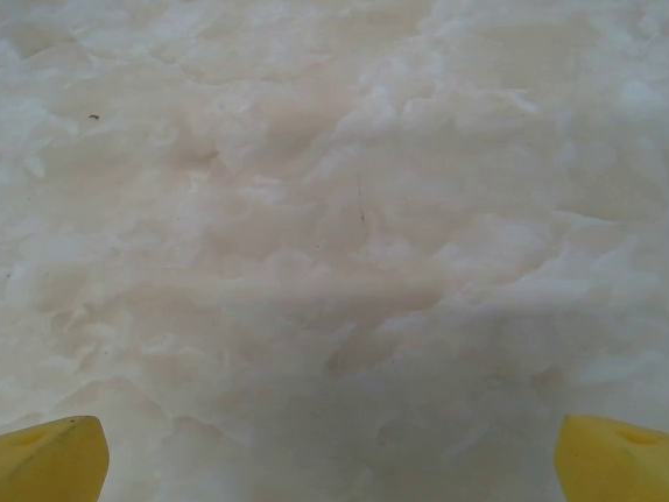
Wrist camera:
Input: The point at (53, 452) or the point at (533, 474), farther from camera?
Output: the point at (533, 474)
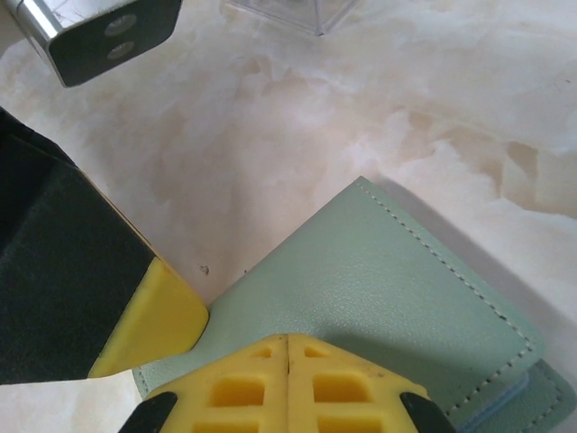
Input: The point at (38, 204) or the point at (435, 32), farther from camera?
Output: the point at (435, 32)
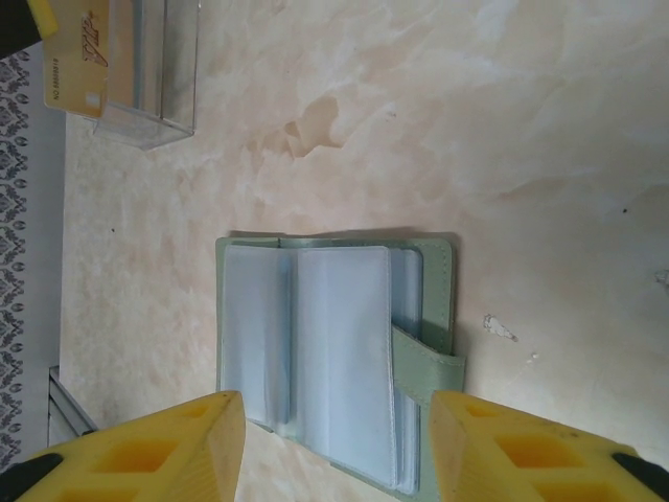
Input: The point at (545, 213) or the point at (53, 345), farther from camera?
Output: the point at (53, 345)
